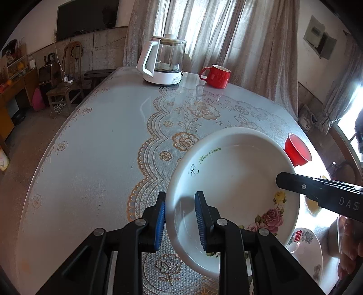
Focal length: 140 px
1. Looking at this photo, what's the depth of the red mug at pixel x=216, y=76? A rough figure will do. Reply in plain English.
It's roughly 47 centimetres from the lens.
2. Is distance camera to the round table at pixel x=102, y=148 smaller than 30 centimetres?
Yes
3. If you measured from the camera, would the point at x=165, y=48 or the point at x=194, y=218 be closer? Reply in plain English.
Looks like the point at x=194, y=218.
